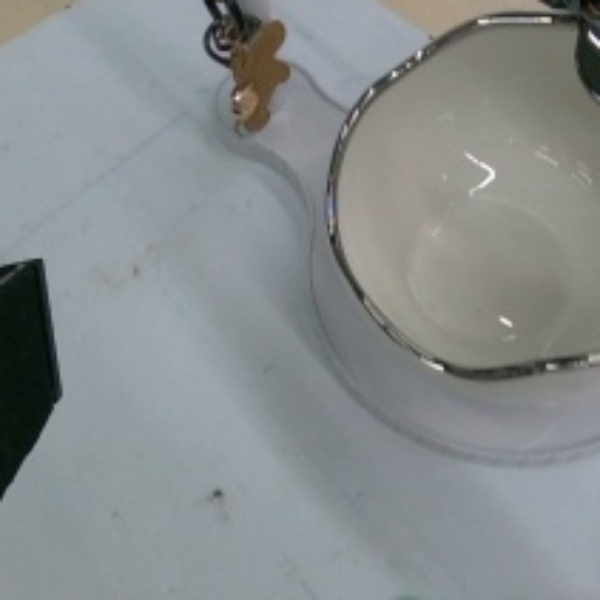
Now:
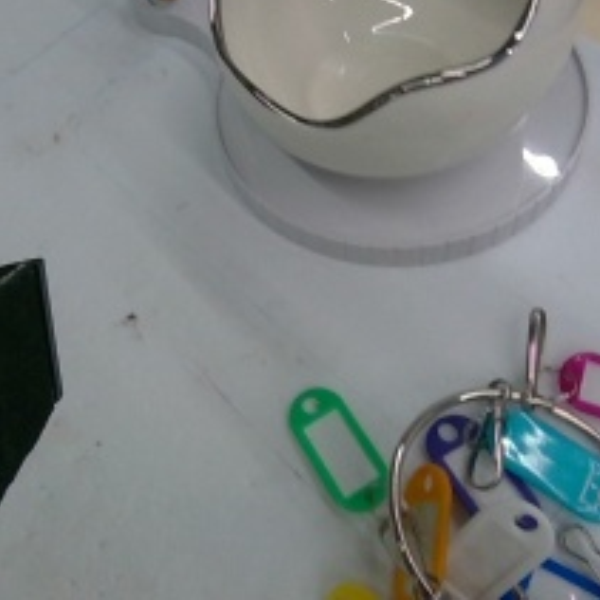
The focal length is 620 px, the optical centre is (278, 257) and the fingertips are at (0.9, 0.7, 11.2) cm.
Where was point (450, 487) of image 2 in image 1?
out of view
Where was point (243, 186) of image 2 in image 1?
[334, 358]
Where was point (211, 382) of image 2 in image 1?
[301, 579]
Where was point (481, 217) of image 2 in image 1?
[588, 431]
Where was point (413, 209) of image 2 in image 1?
[518, 417]
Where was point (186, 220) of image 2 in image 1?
[273, 385]
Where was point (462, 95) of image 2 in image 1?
out of view
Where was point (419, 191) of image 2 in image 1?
[530, 410]
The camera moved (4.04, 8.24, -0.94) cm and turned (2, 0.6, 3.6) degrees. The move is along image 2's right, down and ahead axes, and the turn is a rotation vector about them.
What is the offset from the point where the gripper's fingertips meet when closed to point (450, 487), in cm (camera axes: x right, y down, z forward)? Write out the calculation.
In image 1: out of view, so can't triangulate
Depth: about 19.7 cm
Right of the camera = (x - centre x) * depth / focal length = (450 - 278) * 19.7 / 620 = 5.5 cm
Down from the camera = (y - centre y) * depth / focal length = (487 - 257) * 19.7 / 620 = 7.3 cm
From the fingertips = (right, down, depth) - fingertips = (5.5, 7.3, 19.7) - (0.9, 0.7, 11.2) = (4.6, 6.6, 8.5) cm
Between the fingers? no
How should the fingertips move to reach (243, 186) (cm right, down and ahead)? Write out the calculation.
In image 1: (334, 358)
Lens distortion: small
Without the rotation = (334, 358) rotated by (-2, -0.6, -3.6) degrees = (335, 377)
Shift in y = 377 - 186 = 191 px
Pixels from centre = 377 - 257 = 120 px
Depth = (focal length * move down - pixels from centre * move ahead) / shift = (620 * 8.24 - 120 * (-0.94)) / 191 = (5108.8 - (-112.8)) / 191 = 5221.6 / 191 = 27.3 cm
Right of the camera = (x - centre x) * depth / focal length = (243 - 278) * 27.3 / 620 = -1.5 cm
Down from the camera = (y - centre y) * depth / focal length = (186 - 257) * 27.3 / 620 = -3.1 cm
From the fingertips = (right, down, depth) - fingertips = (-1.5, -3.1, 27.3) - (0.9, 0.7, 11.2) = (-2.4, -3.8, 16.1) cm
Between the fingers? no
